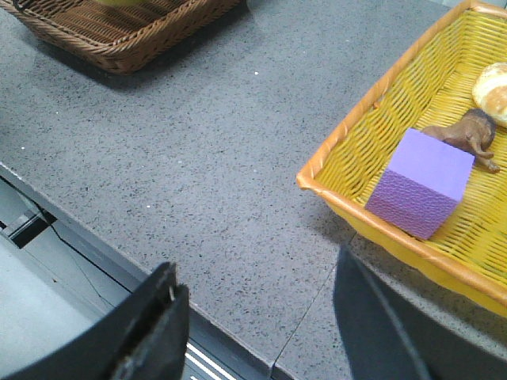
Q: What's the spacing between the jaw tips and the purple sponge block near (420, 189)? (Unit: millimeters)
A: roughly 235 millimeters
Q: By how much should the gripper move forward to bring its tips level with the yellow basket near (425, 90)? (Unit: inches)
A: roughly 14.5 inches
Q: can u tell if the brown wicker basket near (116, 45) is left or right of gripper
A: left
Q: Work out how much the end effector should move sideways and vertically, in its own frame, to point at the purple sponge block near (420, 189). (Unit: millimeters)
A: right: 129 millimeters, down: 44 millimeters
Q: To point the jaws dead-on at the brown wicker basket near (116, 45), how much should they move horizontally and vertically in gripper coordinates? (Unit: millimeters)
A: left: 153 millimeters, up: 59 millimeters
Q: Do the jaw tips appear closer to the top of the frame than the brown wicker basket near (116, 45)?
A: no
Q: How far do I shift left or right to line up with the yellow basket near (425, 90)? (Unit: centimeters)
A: right: 19.7 centimeters
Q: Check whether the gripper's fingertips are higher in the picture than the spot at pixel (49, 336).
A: yes
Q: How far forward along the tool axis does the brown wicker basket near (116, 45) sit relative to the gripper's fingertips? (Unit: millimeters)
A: roughly 357 millimeters
